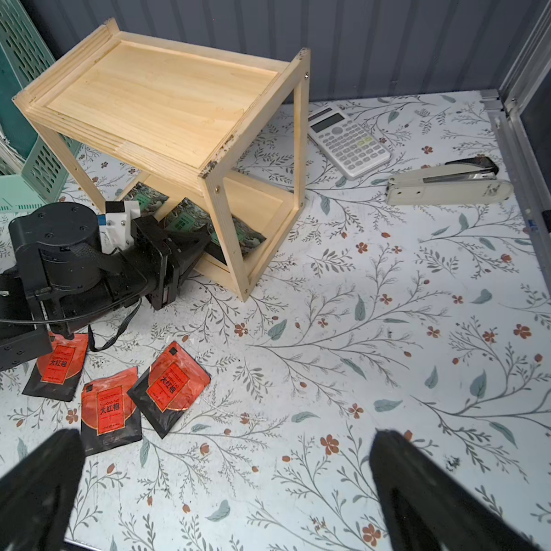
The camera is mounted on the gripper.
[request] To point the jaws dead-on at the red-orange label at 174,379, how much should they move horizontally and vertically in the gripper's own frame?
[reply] Left by 76 millimetres / down by 214 millimetres
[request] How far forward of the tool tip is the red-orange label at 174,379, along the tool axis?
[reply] 240 millimetres
